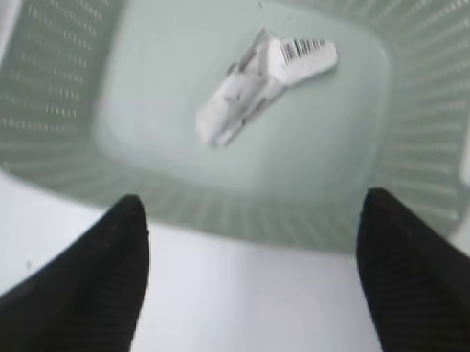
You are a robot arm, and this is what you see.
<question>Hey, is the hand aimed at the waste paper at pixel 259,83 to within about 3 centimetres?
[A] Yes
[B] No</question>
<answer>A</answer>
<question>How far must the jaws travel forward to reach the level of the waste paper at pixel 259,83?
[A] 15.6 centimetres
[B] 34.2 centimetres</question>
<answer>A</answer>
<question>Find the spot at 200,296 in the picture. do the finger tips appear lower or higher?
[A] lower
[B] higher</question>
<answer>B</answer>
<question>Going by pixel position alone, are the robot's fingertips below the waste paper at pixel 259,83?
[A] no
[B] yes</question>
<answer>B</answer>
